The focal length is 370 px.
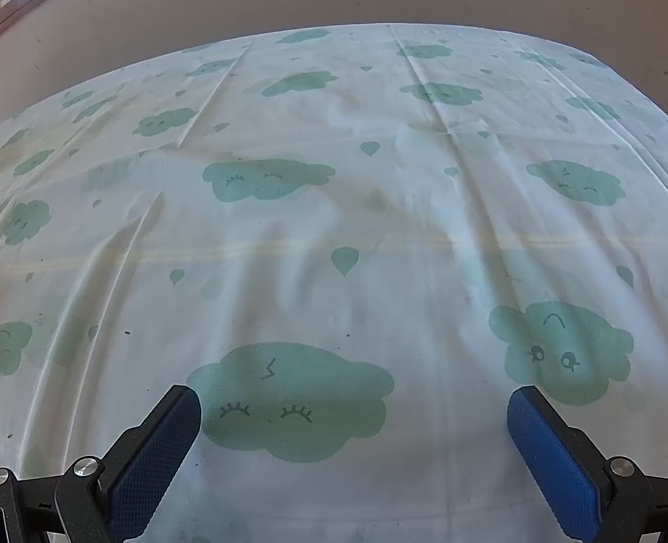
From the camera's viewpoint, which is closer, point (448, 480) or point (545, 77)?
point (448, 480)

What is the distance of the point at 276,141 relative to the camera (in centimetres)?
22.0

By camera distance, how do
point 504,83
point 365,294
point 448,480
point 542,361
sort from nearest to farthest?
point 448,480 → point 542,361 → point 365,294 → point 504,83

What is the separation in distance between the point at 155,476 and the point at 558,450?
10.0 centimetres

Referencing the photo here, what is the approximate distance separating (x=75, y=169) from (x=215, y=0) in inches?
20.91

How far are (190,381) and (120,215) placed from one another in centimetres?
12.6

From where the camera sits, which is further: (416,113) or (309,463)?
(416,113)

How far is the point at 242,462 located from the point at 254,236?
3.93 inches

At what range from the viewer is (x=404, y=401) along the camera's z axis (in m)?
0.113

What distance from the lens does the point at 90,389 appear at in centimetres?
12.2

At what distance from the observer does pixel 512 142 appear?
0.674ft

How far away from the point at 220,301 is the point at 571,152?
0.762ft

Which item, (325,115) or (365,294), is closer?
(365,294)

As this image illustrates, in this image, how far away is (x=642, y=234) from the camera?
0.149 meters

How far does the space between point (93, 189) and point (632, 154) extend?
1.320 ft

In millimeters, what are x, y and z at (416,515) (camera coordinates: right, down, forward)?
(24, 73, 89)

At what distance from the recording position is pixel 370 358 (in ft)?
0.407

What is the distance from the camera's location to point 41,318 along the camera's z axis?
0.485 ft

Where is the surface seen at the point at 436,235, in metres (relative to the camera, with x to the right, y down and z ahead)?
(0.046, -0.016, 0.158)

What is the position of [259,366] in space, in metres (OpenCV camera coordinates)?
(-0.027, 0.034, 0.125)

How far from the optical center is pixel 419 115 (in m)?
0.230

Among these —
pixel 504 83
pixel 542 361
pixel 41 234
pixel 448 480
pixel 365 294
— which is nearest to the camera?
pixel 448 480

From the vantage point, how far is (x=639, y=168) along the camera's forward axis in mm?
189
